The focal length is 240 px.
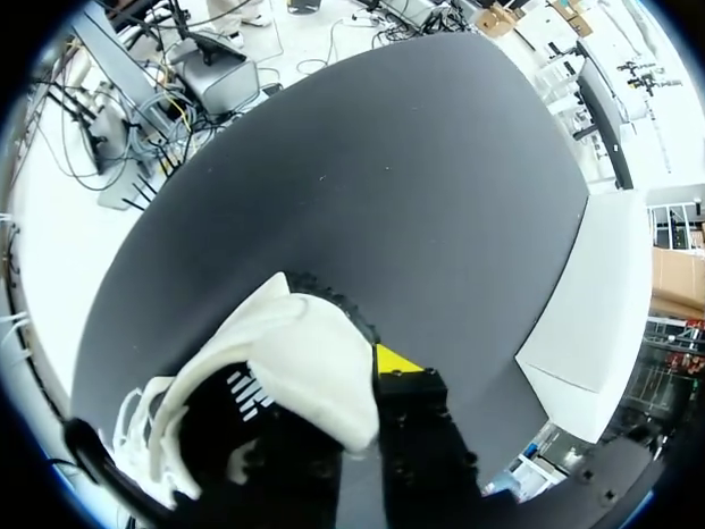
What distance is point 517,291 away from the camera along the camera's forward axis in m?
0.24

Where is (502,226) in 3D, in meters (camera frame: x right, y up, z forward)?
(0.169, 0.043, 0.229)

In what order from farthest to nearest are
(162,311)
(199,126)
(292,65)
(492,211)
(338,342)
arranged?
(292,65) > (199,126) > (492,211) > (162,311) > (338,342)

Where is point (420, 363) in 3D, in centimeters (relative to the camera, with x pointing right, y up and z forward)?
(6.6, -9.7, 21.3)

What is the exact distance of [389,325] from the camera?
8.05 inches

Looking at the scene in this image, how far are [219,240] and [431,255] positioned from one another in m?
0.18

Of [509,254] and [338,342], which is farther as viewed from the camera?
[509,254]

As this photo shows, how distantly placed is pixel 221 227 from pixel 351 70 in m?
0.20

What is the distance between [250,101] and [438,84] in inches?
33.54

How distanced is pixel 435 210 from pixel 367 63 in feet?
0.60

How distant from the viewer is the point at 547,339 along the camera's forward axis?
214mm

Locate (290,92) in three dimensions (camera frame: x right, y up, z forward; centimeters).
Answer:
(-6.1, 16.3, 17.9)

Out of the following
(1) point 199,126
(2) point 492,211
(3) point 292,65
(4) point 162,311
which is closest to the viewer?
(4) point 162,311

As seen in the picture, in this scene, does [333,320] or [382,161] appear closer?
[333,320]

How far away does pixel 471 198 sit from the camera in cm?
21.9

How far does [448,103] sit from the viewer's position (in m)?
0.21

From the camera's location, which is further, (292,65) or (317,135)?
(292,65)

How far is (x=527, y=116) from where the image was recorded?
245mm

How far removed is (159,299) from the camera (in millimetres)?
162

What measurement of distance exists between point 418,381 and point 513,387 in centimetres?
29.5

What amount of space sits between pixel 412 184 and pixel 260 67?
123.3 cm

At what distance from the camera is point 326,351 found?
8.9 centimetres

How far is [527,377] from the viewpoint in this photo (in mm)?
246
